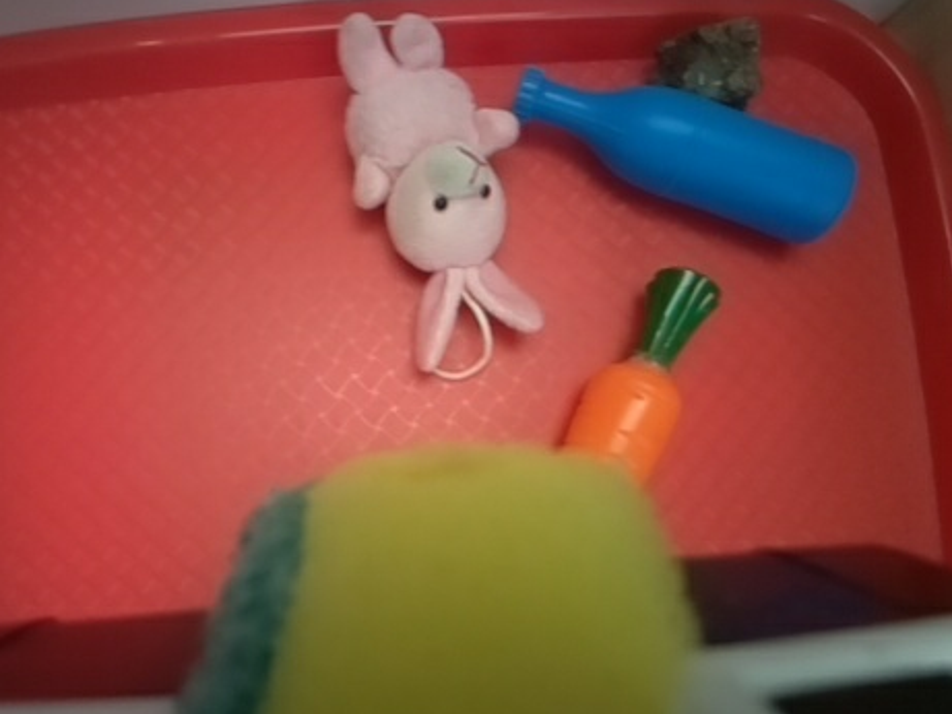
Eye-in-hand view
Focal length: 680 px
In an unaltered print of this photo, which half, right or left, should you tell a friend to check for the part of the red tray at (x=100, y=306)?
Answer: left
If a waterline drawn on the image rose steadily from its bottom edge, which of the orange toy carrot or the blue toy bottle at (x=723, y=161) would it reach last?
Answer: the blue toy bottle
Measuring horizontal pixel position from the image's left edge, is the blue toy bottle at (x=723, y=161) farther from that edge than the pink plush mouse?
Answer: yes
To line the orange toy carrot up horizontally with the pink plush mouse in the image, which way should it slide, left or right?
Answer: left
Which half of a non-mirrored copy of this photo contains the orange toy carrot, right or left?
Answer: right
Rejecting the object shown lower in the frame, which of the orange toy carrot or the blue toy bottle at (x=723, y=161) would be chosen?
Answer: the blue toy bottle
